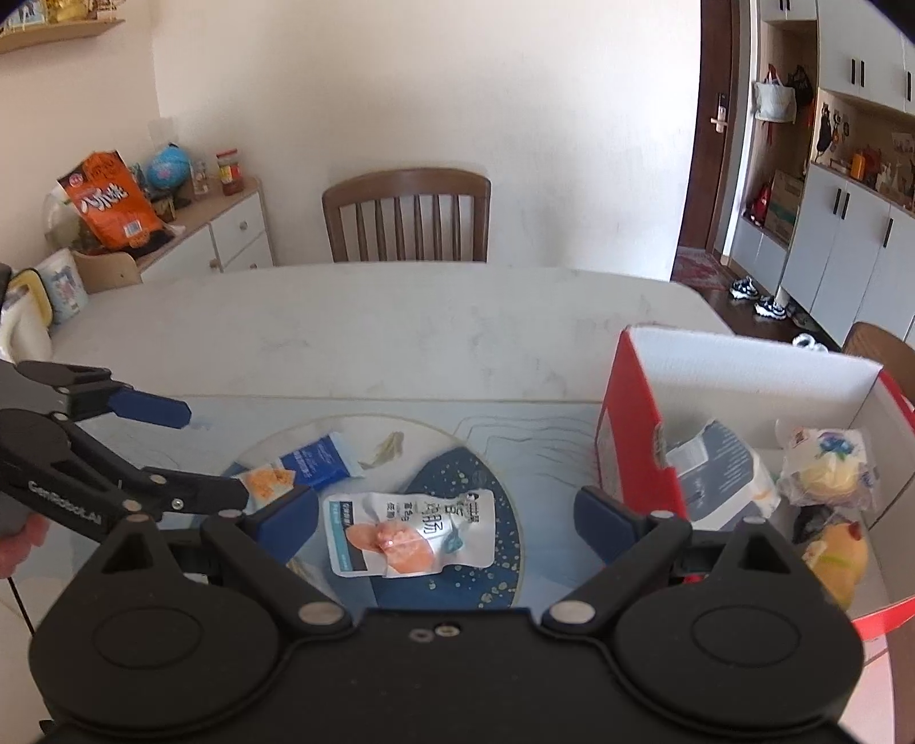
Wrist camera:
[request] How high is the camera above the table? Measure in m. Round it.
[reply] 0.26 metres
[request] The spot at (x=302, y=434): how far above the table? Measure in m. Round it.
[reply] 0.00 metres
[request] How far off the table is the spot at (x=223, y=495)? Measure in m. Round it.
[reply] 0.11 metres
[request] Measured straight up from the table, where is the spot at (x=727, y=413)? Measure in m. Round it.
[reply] 0.04 metres
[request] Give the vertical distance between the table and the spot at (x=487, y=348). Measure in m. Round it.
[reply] 0.00 metres
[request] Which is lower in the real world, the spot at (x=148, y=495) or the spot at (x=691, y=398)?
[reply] the spot at (x=691, y=398)
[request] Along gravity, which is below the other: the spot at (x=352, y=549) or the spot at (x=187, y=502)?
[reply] the spot at (x=352, y=549)
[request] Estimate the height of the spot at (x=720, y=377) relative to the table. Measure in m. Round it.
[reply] 0.08 metres
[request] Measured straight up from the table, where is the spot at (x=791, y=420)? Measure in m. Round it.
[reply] 0.04 metres
